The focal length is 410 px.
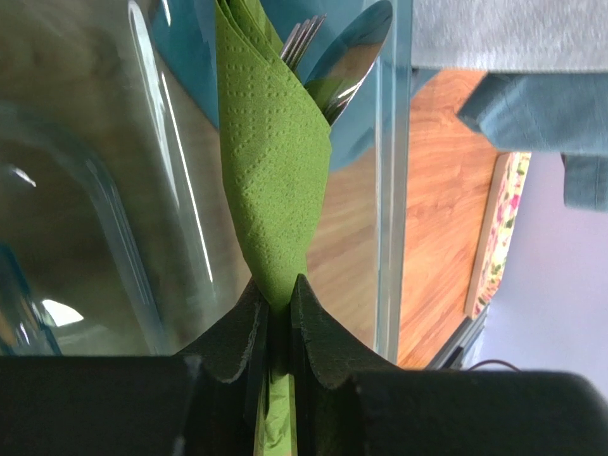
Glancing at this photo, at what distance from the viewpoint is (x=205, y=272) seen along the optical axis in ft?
0.651

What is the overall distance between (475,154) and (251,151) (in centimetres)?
51.7

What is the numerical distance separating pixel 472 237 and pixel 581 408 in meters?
0.673

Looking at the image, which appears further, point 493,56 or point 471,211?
point 471,211

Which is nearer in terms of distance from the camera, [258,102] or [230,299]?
[258,102]

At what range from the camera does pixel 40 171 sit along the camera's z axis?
12.8cm

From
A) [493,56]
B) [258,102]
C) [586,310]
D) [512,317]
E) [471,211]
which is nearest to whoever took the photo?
[258,102]

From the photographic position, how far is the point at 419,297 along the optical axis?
0.501 metres

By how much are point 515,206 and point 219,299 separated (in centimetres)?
79.5

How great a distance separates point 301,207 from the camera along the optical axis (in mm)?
118

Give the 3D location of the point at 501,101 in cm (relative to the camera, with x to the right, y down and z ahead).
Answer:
(9.1, -5.9, 19.5)

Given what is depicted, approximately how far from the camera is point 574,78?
182mm

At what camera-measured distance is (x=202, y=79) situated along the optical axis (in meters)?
0.167

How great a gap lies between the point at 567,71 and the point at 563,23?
0.019 meters

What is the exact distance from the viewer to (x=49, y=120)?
126 mm

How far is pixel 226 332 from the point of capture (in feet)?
0.294

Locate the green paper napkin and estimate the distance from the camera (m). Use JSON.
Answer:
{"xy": [276, 180], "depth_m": 0.110}

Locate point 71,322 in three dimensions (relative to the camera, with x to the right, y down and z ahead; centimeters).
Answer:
(-8.6, 3.5, 14.7)
